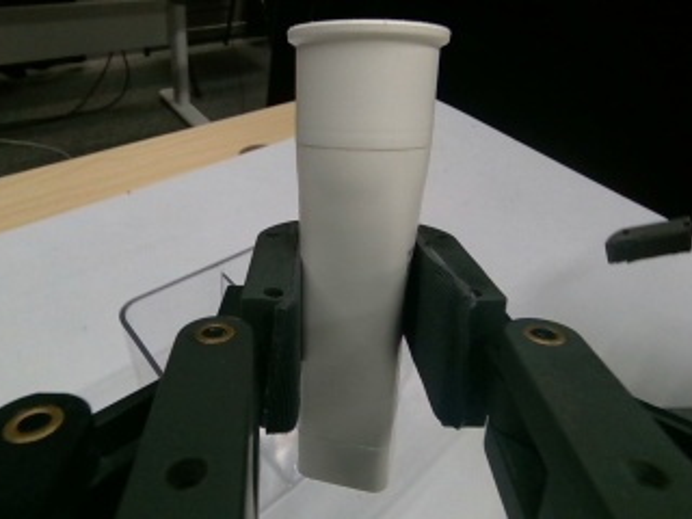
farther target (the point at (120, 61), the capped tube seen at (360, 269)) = point at (120, 61)
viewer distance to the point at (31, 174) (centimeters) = 39.4
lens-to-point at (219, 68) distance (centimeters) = 208.0
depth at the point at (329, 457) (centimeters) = 11.0
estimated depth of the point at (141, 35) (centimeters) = 147.7
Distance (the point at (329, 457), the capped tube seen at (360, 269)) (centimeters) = 4.8
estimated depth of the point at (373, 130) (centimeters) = 8.5
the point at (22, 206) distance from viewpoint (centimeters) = 36.3
